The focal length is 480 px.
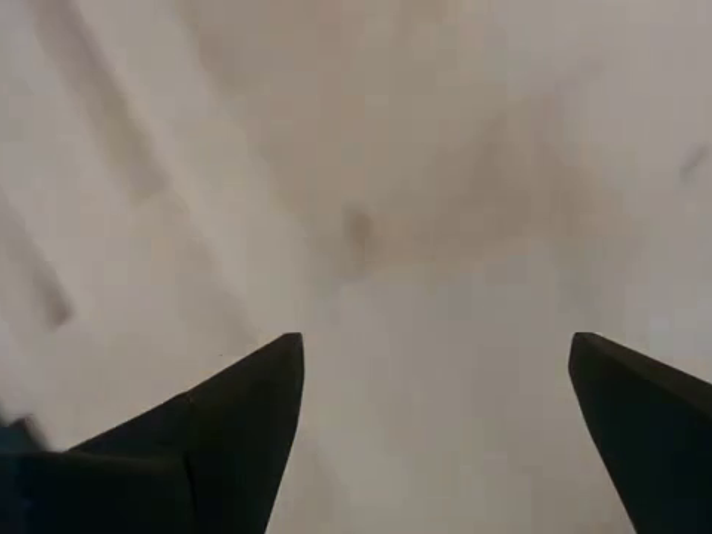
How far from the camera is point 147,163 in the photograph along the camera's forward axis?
219mm

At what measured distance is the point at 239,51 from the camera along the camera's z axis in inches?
7.72

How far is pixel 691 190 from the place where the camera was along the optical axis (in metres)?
0.162

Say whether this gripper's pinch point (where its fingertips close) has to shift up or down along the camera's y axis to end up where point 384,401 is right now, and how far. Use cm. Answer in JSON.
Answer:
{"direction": "down", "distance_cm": 4.1}

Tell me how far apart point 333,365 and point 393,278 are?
0.165 ft

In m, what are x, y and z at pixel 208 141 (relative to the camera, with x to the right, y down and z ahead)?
(-0.062, -0.053, 0.209)

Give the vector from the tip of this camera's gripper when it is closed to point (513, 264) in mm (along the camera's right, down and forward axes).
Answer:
(44, -20, 77)

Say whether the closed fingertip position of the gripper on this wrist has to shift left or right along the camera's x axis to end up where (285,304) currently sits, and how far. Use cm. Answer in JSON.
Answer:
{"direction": "left", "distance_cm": 4.9}

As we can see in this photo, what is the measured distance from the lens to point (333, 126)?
0.192m

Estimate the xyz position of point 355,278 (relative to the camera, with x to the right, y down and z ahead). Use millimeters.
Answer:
(0, 5, 204)

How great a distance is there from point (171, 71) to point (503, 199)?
0.484 ft

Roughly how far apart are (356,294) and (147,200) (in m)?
0.105

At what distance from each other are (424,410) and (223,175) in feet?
0.441

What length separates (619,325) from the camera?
0.586 ft

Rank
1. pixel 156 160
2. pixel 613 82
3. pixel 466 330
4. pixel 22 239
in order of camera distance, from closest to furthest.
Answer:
pixel 613 82
pixel 466 330
pixel 156 160
pixel 22 239

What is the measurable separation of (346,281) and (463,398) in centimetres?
7.1

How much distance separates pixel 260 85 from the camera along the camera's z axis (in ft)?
0.646

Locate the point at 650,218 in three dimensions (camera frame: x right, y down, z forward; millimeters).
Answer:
(108, -18, 167)

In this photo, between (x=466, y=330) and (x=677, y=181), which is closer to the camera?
(x=677, y=181)

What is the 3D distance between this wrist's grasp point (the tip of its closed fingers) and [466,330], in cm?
9.2

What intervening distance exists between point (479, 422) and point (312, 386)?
0.077 m

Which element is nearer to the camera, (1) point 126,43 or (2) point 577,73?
(2) point 577,73

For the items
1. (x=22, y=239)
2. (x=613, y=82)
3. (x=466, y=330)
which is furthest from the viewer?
(x=22, y=239)

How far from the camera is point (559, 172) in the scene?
0.567ft

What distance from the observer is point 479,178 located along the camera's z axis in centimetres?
18.1

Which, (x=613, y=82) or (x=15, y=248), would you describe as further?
(x=15, y=248)

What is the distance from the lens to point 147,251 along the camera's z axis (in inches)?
9.03
